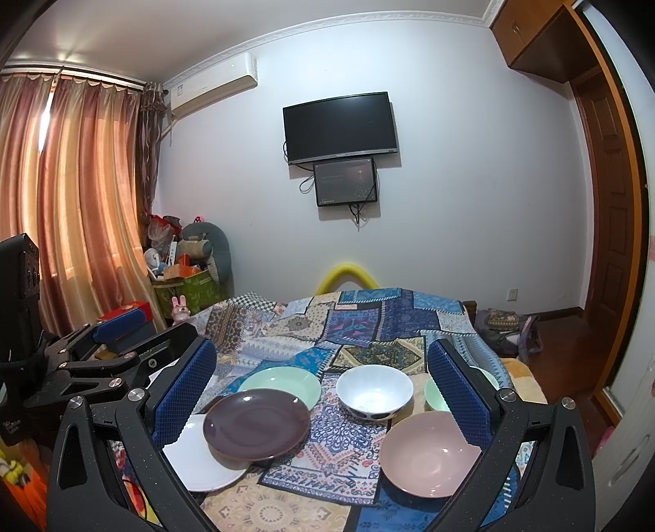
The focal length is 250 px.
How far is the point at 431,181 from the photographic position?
4.814 feet

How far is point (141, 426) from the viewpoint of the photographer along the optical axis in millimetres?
51

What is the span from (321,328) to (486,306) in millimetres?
1400

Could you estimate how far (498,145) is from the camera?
1266mm

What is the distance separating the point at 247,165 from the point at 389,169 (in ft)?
3.37

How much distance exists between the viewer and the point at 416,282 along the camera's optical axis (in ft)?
5.46

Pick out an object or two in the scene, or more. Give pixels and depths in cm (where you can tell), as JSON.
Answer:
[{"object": "mint green bowl", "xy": [434, 393]}, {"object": "patchwork-covered table", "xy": [368, 315], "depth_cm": 91.9}, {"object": "dark purple plate", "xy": [257, 423], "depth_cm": 39.4}, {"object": "mint green plate", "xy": [283, 385]}, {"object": "white plate", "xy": [201, 458], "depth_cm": 30.8}, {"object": "white bowl", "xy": [375, 390], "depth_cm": 46.9}]

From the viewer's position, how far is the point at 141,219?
174.6cm

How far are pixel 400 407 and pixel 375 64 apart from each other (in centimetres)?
196.9

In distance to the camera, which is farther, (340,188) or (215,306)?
(340,188)

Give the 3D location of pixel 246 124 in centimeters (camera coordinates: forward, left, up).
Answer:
(165.6, 56.8, 113.5)

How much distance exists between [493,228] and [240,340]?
1702 mm

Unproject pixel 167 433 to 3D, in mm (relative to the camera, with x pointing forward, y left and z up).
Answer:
(63, 53, -56)

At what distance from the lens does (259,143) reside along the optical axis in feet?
5.48

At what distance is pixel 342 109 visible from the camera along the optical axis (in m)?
1.41

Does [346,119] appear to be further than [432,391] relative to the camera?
Yes

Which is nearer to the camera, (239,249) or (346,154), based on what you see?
(346,154)

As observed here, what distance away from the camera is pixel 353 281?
174.3cm
